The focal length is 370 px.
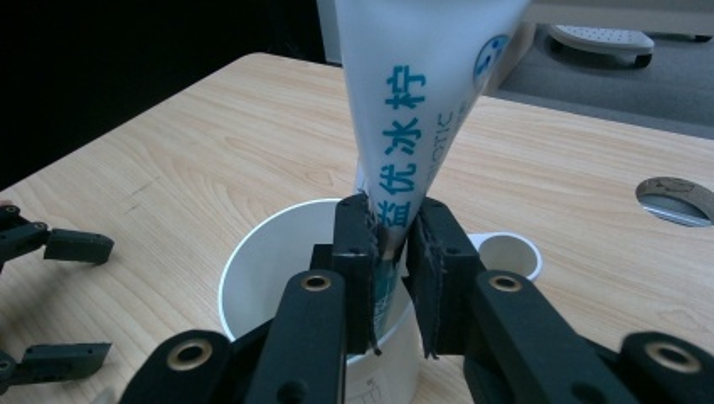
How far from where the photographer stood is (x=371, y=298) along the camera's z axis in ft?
0.26

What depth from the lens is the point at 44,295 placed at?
0.28 meters

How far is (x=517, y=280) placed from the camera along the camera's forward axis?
7.1cm

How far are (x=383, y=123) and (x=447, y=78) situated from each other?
1.4cm

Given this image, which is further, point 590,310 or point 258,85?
point 258,85

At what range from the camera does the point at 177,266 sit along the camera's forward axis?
276 millimetres

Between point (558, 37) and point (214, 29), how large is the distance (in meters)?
1.46

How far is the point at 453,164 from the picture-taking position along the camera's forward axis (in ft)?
1.04

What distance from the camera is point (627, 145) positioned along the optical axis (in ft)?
0.99

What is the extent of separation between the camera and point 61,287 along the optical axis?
10.98 inches

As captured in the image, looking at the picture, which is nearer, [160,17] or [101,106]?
[101,106]

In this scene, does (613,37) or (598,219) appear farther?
(613,37)

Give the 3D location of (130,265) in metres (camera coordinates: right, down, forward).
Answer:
(-0.177, 0.050, 0.286)

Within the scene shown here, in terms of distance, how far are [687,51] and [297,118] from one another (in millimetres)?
1960

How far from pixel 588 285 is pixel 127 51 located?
3.768 ft

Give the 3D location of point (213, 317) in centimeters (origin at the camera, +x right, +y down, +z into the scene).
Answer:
(-9.5, 7.6, 24.1)

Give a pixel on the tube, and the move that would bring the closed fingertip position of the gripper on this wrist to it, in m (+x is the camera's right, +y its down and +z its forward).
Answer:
[404, 93], offset (0.000, -0.025, -0.050)

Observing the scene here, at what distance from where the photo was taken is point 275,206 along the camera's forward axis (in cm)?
30.9
